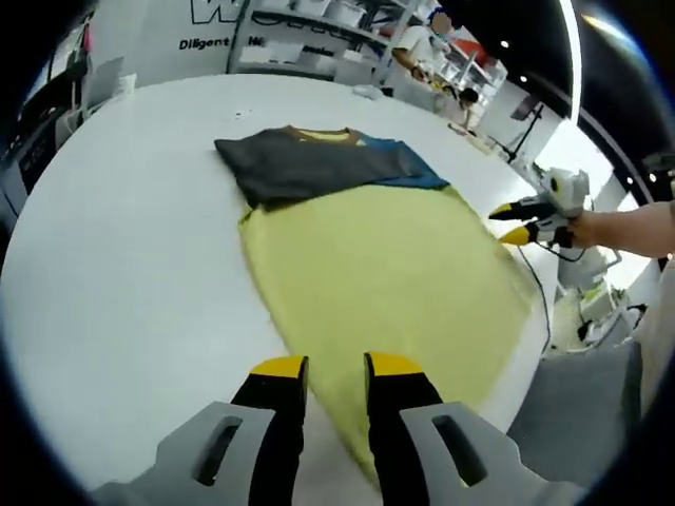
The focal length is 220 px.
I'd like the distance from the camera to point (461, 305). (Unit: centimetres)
20

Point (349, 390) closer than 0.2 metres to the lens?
yes

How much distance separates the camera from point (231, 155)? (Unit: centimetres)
22

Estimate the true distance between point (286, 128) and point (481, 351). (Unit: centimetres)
40

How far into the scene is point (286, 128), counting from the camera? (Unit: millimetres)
314

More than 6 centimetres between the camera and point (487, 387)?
yes

